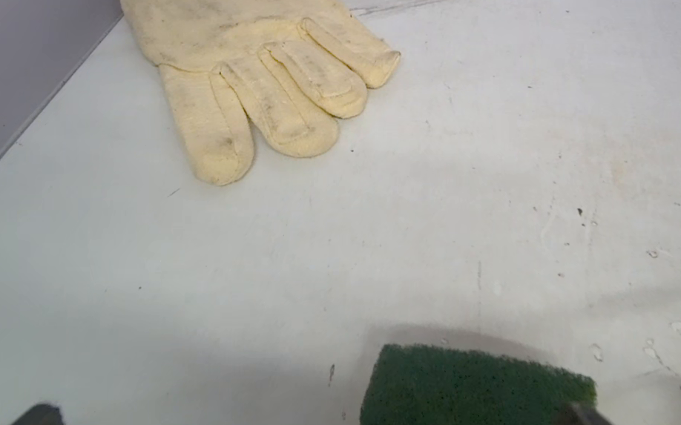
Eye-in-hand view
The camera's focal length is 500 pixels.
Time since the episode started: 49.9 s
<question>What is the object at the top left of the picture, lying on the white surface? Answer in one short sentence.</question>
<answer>It is a cream-coloured fabric glove.</answer>
<question>how far is the point at (452, 152) from the point at (102, 101) in real life
Give it in mm. Leave out the unit.</question>
<answer>207</answer>
<question>Work out how far the point at (136, 287) is from the cream glove at (256, 50). Give it in mm. Leave out the unit.</question>
<answer>155</answer>
<question>Please report the distance between the lens and the point at (136, 287). Give it in mm. Leave out the unit.</question>
<answer>217</answer>
<question>Along the viewing direction, how far away is the cream glove at (256, 50) (mm)? Leave out the unit.</question>
<answer>302</answer>
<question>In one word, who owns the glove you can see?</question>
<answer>Unknown</answer>
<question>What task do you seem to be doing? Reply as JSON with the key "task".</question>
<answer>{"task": "unclear, possibly picking up or using a green scouring pad"}</answer>
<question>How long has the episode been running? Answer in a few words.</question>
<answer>49.9 seconds</answer>
